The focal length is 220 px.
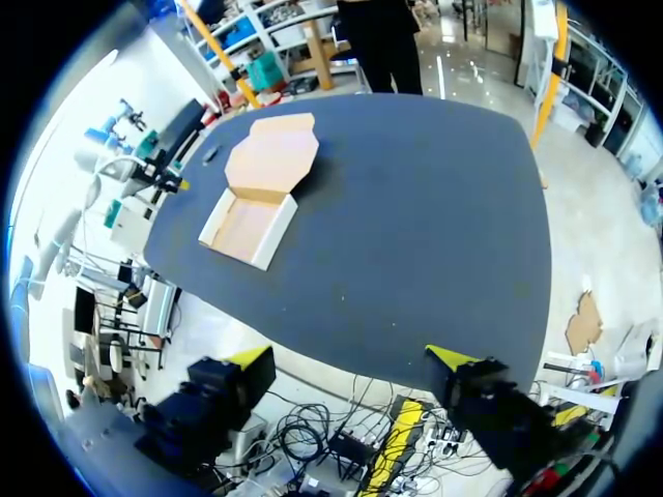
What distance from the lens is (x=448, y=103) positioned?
42.8cm

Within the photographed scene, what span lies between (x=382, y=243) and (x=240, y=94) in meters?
3.561

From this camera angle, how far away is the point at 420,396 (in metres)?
0.830

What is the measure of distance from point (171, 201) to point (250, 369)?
863 millimetres

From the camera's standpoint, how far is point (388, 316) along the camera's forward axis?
1.005 feet

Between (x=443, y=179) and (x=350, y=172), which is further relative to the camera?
(x=350, y=172)

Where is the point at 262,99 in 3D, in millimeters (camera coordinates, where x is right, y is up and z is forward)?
(-1069, 2123, 2008)

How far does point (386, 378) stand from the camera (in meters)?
0.279

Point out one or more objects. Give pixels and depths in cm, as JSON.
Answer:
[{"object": "box", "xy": [260, 191], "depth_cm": 39.8}]

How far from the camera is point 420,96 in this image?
1.504 feet

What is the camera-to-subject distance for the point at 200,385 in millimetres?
55

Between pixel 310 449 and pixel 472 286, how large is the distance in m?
1.065

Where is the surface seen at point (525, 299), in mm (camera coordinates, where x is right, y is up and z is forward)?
(286, -53, 256)

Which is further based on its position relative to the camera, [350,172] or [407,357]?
[350,172]

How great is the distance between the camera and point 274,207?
422mm

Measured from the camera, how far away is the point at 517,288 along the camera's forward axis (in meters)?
0.266

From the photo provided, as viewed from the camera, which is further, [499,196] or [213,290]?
[213,290]

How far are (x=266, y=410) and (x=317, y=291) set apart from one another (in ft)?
3.275
